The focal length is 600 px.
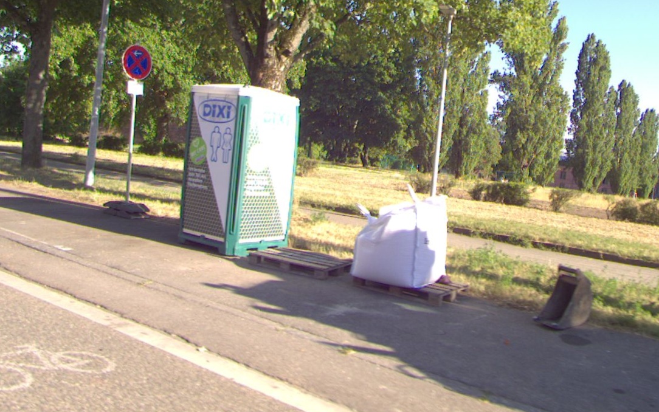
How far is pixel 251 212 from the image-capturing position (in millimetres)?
8541

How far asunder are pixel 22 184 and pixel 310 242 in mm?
8341

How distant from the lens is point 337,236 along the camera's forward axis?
1002 centimetres

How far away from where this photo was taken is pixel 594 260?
34.8ft

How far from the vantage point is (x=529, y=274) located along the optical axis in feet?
26.9

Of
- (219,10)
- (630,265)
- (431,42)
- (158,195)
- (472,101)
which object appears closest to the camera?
(630,265)

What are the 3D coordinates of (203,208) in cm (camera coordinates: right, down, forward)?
(-172, 2, 867)

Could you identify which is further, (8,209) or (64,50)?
(64,50)

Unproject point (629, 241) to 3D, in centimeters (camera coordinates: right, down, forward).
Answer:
(622, 72, 1187)

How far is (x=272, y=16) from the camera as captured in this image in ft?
31.5

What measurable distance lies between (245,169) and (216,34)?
4.99 meters

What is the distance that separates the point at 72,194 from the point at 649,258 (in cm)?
1166

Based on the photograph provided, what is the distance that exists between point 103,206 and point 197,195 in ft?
14.4

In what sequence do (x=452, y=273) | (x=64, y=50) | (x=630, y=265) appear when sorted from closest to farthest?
(x=452, y=273), (x=630, y=265), (x=64, y=50)

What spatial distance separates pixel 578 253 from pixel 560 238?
671mm

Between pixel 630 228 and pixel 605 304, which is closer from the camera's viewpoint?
pixel 605 304

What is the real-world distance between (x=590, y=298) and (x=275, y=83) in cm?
694

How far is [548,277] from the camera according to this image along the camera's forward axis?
8087mm

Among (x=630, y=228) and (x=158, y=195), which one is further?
(x=630, y=228)

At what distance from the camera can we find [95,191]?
529 inches

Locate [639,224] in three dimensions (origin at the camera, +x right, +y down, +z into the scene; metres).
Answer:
(9.02, 0.53, 16.56)

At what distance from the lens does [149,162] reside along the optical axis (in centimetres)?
2491

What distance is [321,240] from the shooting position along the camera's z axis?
971cm
